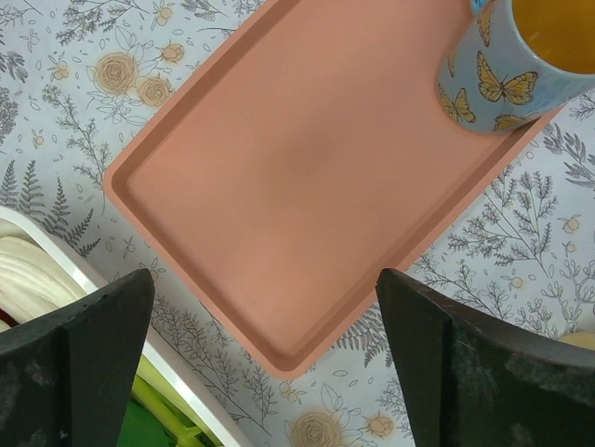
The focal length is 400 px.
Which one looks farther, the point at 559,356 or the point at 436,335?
the point at 436,335

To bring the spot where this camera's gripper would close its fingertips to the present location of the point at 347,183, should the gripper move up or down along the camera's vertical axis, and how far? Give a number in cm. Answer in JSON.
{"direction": "up", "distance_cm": 5.3}

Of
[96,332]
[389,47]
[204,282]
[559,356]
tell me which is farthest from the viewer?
[389,47]

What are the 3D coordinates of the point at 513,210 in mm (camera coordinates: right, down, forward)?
(186, -11, 361)

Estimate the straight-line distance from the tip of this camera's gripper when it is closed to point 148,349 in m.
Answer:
0.158

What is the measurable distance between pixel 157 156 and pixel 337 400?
0.851 feet

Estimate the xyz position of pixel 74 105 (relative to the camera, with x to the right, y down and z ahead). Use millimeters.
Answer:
(-204, -108, 353)

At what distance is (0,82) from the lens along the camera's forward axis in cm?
35.2

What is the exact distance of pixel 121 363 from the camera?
0.374 ft

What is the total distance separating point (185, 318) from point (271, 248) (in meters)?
0.100

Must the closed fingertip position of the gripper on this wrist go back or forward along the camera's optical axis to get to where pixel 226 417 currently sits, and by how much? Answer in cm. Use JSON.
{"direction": "forward", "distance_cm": 13.4}

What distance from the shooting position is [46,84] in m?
0.354

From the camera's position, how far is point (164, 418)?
30.7 cm

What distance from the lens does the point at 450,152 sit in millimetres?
346

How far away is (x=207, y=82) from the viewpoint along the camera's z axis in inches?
13.06

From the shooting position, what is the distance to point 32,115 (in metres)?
0.352

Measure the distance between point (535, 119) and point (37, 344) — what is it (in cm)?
36.3

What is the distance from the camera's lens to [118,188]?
32.1 cm

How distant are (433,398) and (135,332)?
91 mm

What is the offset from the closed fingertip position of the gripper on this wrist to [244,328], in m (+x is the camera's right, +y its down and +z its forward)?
(-0.031, 0.065, 0.175)

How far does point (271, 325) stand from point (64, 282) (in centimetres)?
17.0

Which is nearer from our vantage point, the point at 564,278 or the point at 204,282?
the point at 204,282

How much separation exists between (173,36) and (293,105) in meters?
0.131

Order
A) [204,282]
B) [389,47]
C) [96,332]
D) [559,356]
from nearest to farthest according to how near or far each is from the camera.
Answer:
[559,356]
[96,332]
[204,282]
[389,47]

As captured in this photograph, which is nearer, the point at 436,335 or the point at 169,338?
the point at 436,335

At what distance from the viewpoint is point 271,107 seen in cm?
34.4

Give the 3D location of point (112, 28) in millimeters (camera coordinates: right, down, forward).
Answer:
(-172, -180, 359)
